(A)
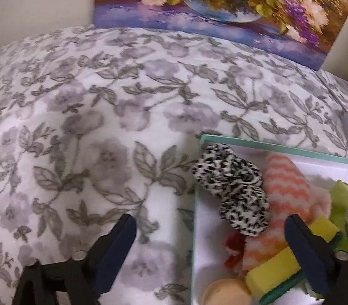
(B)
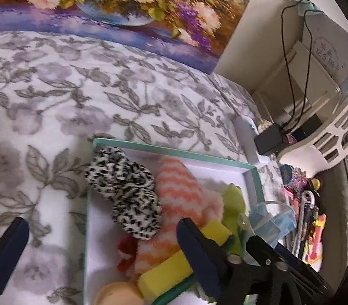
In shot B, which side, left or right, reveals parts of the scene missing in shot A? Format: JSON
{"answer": "right"}
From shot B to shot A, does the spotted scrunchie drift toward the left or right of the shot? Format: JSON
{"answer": "right"}
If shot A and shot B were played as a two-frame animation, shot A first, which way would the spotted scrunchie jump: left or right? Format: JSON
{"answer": "left"}
